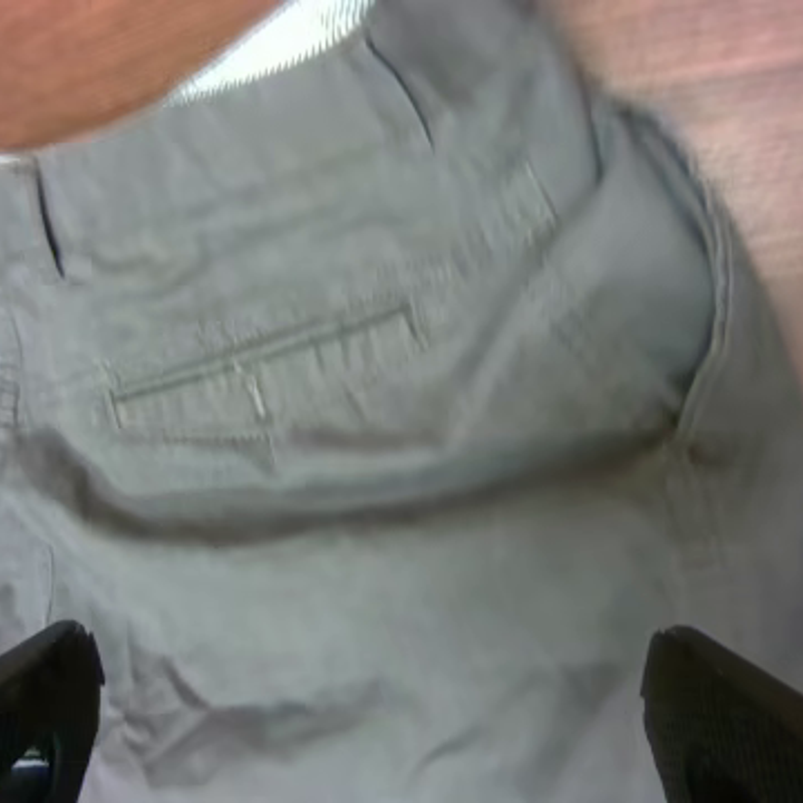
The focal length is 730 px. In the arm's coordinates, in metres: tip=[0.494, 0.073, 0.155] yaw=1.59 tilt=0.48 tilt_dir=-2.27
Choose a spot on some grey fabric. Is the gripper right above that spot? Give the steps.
Grey fabric: pixel (304, 369)
Where the gripper would land: (549, 449)
Offset right in the image ≈ -0.094 m
Offset up in the image ≈ 0.024 m
Image right, in the arm's axes = (cos(yaw), sin(yaw)) = (cos(1.59), sin(1.59)) = (-0.019, 1.000)
Image up, in the arm's axes = (-sin(yaw), cos(yaw)) = (-1.000, -0.019)
Move = offset right × image right + offset up × image up = -0.094 × (-0.019, 1.000) + 0.024 × (-1.000, -0.019) = (-0.022, -0.094) m
New position = tip + move = (0.494, 0.073) + (-0.022, -0.094) = (0.472, -0.021) m
Length of the move = √((-0.022)² + (-0.094)²) = 0.097 m
Lined up (within 0.02 m)? 0.097 ≥ 0.02, so no
